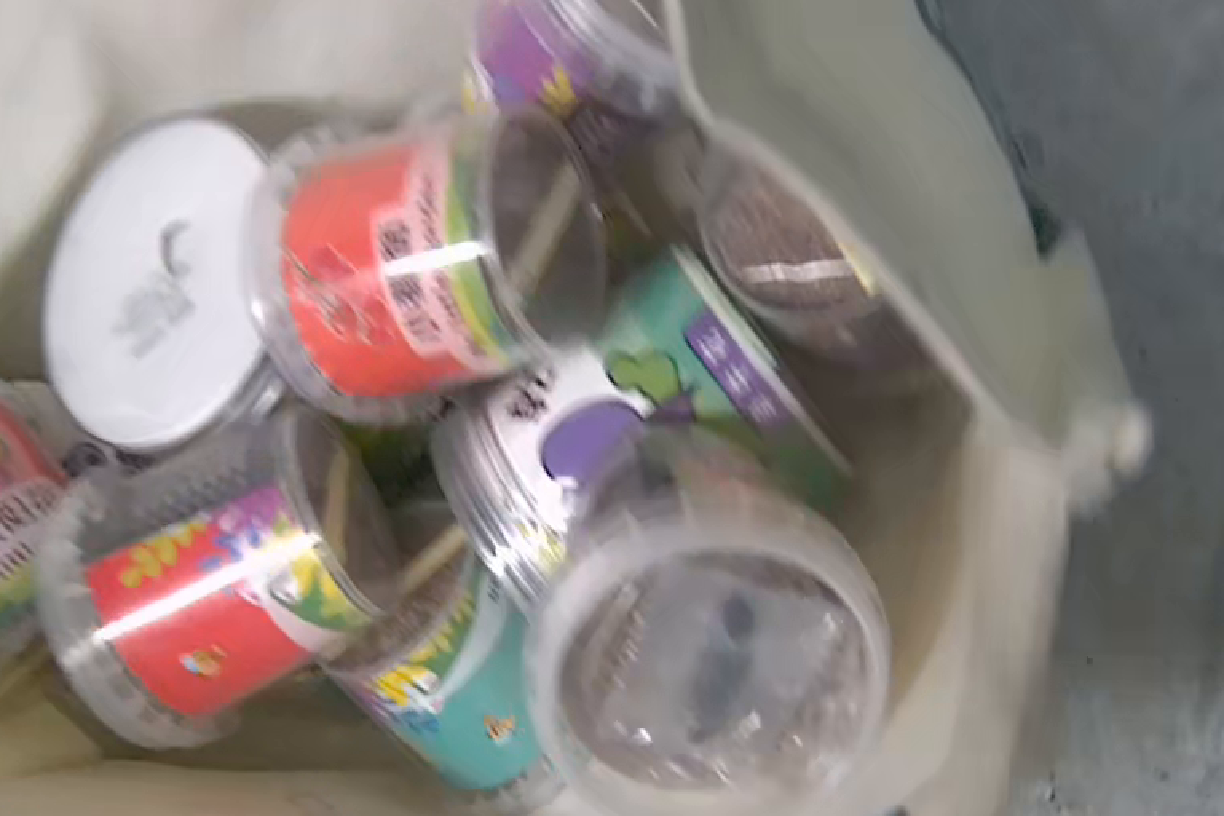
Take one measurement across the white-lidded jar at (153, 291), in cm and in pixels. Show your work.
Real size ~ 8.1 cm
Edges: (151, 453), (157, 124)
Apparent size = sqrt((157 - 151)**2 + (453 - 124)**2) = 329 px
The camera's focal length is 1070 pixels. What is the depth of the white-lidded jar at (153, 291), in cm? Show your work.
Distance from the camera = focal length * real size / apparent size = 1070 * 8.1 / 329 = 26.3 cm
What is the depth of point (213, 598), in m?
0.253
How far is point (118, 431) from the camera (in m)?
0.273
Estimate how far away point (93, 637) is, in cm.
26.0
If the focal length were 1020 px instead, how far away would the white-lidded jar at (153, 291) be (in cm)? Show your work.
Distance from the camera = focal length * real size / apparent size = 1020 * 8.1 / 329 = 25.1 cm
